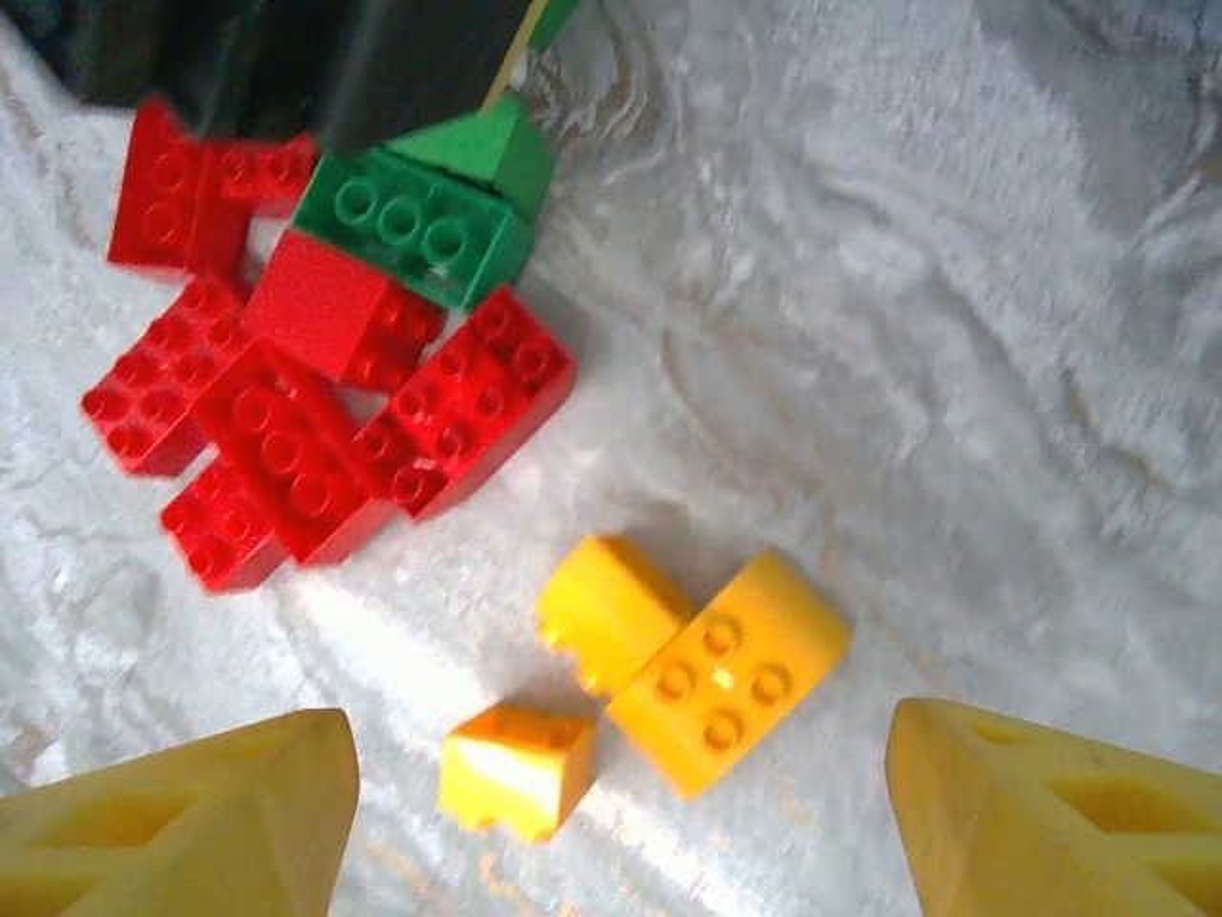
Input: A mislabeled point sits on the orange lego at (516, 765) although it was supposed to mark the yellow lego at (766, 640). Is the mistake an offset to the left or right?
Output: Left
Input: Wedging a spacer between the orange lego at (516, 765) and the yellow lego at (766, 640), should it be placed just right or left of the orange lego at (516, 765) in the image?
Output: Right
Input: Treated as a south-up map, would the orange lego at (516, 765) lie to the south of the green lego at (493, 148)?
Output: No
